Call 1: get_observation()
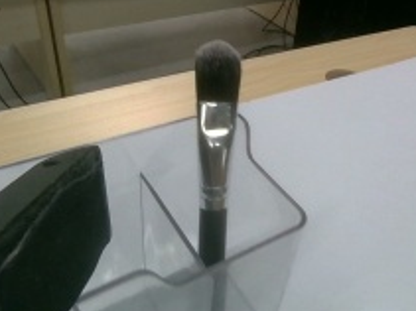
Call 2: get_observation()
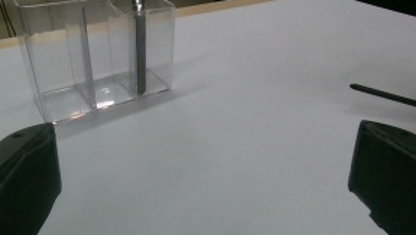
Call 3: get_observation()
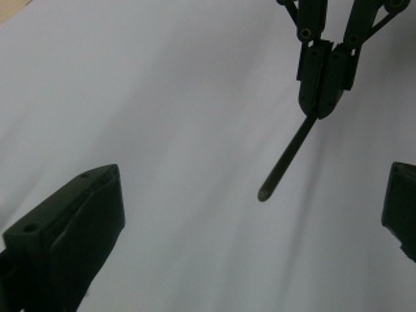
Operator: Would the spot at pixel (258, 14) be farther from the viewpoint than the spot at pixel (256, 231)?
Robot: Yes
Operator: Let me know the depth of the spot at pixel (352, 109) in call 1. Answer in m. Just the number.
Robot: 0.381
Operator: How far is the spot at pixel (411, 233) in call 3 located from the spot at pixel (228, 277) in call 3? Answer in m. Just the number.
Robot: 0.133
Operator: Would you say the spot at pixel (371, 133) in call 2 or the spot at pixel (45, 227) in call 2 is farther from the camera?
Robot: spot at pixel (45, 227) in call 2
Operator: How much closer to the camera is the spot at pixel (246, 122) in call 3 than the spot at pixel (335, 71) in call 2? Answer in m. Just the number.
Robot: 0.137
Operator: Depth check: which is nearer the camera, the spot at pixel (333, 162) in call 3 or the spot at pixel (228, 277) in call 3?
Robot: spot at pixel (228, 277) in call 3
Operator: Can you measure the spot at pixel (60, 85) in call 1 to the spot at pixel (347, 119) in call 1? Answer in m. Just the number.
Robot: 1.287
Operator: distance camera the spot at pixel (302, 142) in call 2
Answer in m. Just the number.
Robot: 0.273
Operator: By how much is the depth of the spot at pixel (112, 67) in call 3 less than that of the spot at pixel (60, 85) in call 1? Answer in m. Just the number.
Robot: 1.176
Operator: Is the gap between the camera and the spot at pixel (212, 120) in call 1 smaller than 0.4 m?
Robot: Yes
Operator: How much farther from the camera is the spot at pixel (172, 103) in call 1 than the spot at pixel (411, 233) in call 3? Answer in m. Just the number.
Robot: 0.331
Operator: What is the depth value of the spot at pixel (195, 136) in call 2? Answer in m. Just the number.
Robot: 0.264
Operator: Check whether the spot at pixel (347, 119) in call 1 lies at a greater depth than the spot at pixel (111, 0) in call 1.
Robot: No
